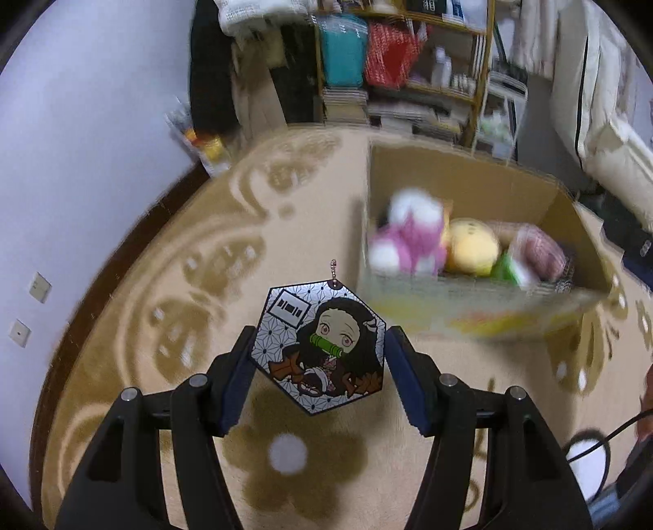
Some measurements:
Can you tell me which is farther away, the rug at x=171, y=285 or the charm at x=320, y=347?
rug

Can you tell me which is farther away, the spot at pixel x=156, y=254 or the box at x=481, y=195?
spot at pixel x=156, y=254

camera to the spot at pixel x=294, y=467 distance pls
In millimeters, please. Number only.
160

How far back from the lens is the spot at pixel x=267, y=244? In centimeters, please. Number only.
30

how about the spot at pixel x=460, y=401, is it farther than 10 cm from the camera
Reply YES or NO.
NO

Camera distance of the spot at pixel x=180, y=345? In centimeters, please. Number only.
23

